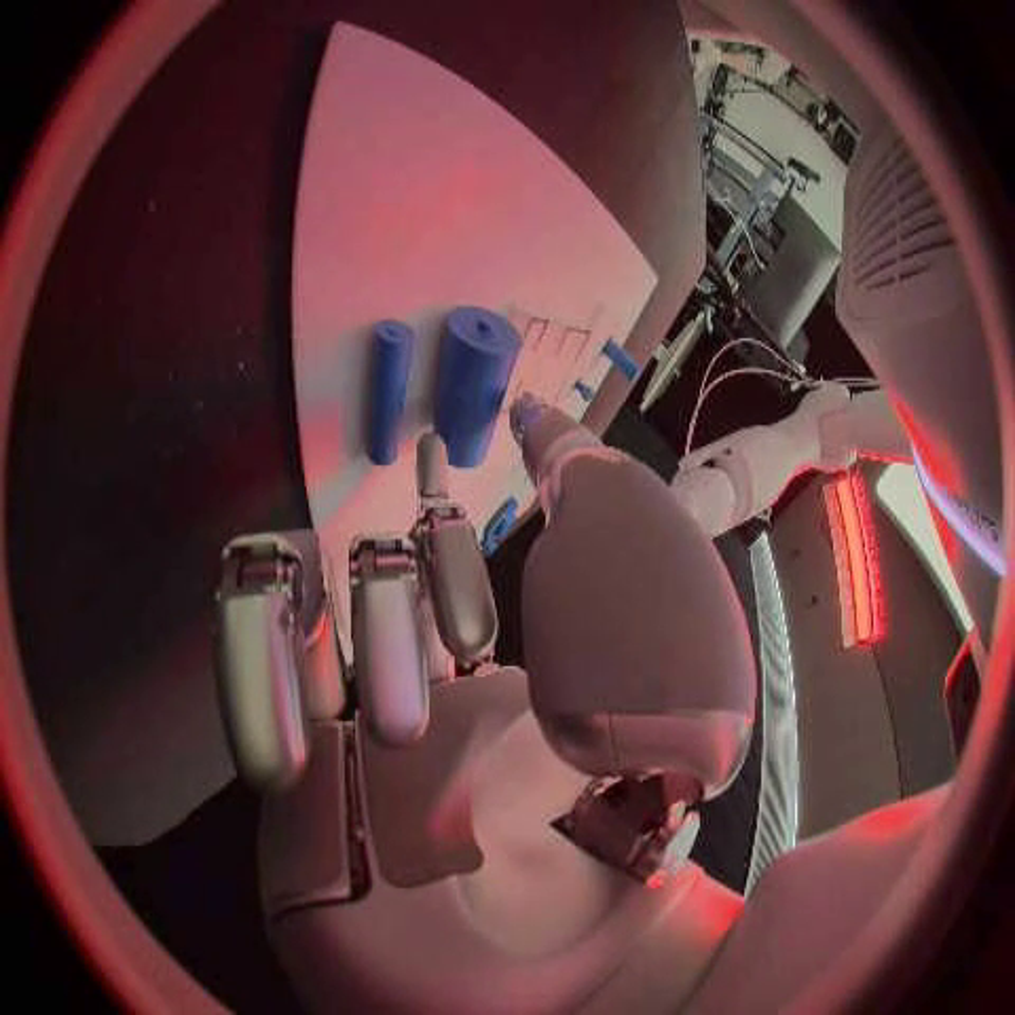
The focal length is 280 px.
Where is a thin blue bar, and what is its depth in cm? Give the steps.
Pixel: (390, 385)
Edges: (382, 464), (392, 323)
Apparent span = sqrt((392 - 382)^2 + (464 - 323)^2) = 141 px
Actual span ≈ 4.7 cm
Depth = focal length * actual span / apparent span = 280 * 4.7 / 141 = 9.3 cm
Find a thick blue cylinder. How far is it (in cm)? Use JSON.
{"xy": [474, 381], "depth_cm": 10.7}
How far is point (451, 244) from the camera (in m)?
0.087
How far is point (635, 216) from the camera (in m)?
0.152
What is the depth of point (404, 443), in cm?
14.1
